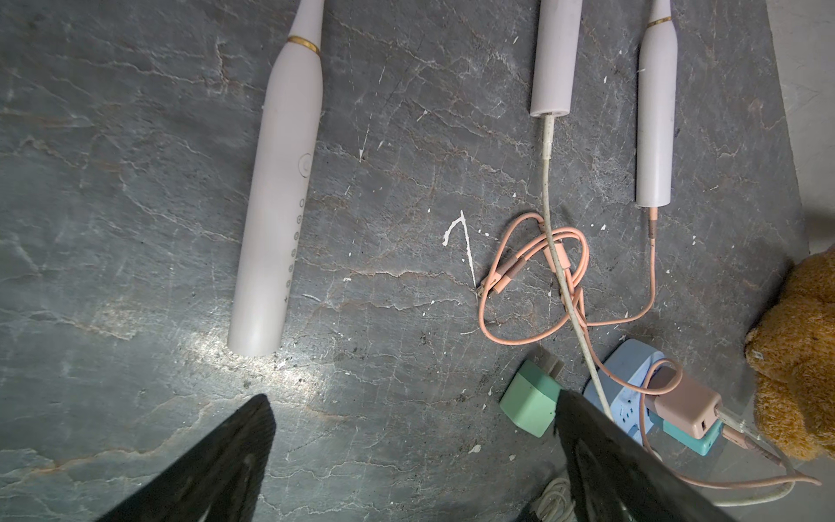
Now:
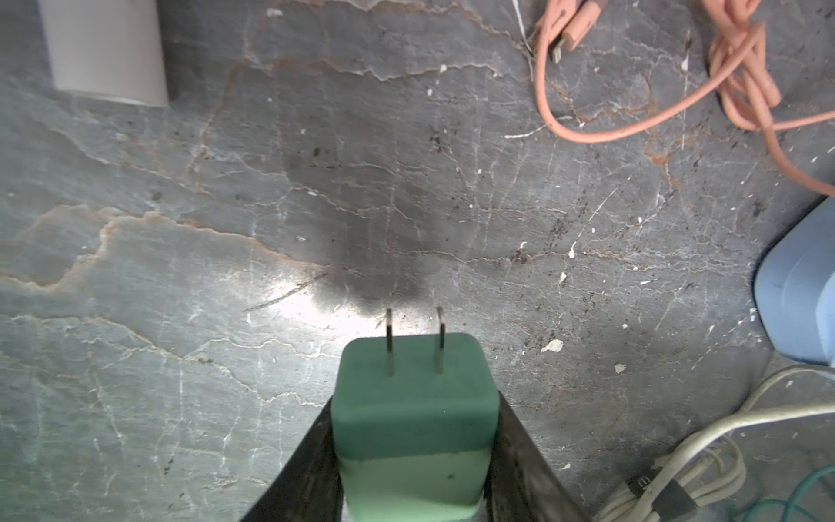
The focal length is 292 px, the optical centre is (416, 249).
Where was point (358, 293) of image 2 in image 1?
[363, 431]
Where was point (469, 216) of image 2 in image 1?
[436, 378]
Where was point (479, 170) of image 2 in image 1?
[444, 352]
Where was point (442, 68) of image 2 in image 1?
[432, 302]
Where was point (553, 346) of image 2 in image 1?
[475, 449]
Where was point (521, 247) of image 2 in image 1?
[462, 392]
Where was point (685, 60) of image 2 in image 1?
[550, 292]
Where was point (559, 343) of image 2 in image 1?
[478, 447]
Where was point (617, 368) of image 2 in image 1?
[510, 458]
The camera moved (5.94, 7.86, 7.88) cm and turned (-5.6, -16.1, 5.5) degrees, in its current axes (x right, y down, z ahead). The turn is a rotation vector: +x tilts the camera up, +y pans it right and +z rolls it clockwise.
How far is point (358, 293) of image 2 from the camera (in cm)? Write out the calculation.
Match in image 1: (363, 431)
Lens distortion: small, but non-square pixels can throw off triangulation
Estimated depth ≈ 13.5 cm
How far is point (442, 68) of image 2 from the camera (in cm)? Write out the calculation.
Match in image 1: (432, 302)
Lens distortion: small, but non-square pixels can throw off triangulation
Estimated depth ≈ 11.7 cm
